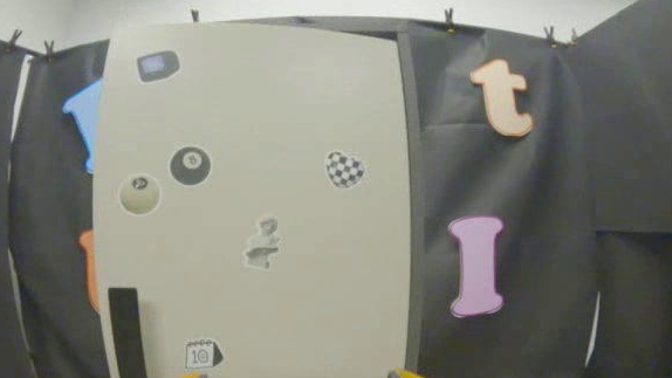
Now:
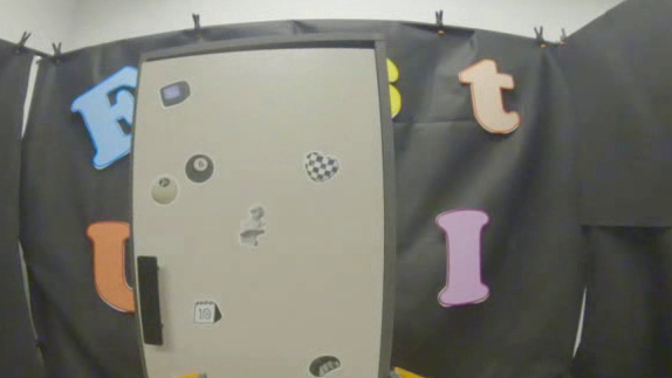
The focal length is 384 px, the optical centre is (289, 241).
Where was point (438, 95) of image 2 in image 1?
[449, 96]
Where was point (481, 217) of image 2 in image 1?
[495, 224]
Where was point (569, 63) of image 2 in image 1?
[580, 64]
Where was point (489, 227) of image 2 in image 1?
[504, 234]
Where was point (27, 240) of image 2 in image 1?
[17, 248]
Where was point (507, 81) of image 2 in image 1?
[519, 82]
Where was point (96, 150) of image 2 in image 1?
[89, 154]
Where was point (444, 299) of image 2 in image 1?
[457, 309]
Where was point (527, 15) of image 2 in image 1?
[537, 15]
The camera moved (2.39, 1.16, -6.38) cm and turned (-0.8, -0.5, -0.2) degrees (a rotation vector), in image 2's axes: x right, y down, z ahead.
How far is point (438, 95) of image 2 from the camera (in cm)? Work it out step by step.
Match in image 1: (449, 96)
Lens distortion: too large to triangulate
Estimated depth ≈ 99.8 cm
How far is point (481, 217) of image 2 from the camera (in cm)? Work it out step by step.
Match in image 1: (495, 224)
Lens distortion: too large to triangulate
Estimated depth ≈ 99.2 cm
